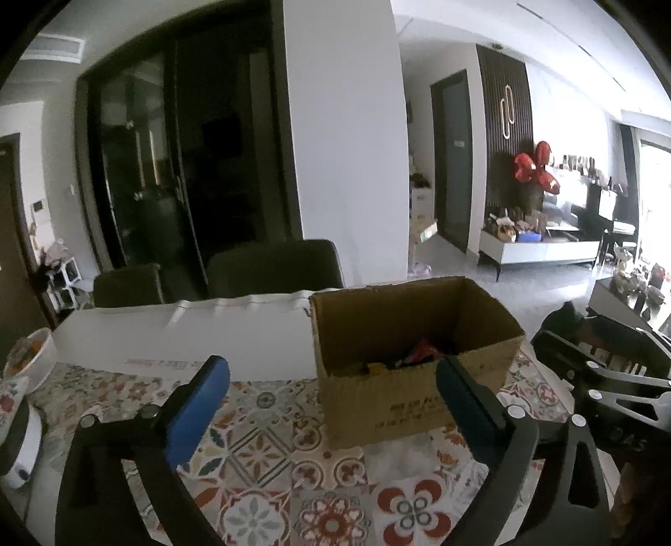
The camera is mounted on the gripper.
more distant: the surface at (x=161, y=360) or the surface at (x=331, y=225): surface at (x=331, y=225)
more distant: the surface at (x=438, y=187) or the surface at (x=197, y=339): surface at (x=438, y=187)
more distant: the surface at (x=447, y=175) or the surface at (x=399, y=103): surface at (x=447, y=175)
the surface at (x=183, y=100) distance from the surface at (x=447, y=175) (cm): 307.7
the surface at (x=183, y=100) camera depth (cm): 104.1
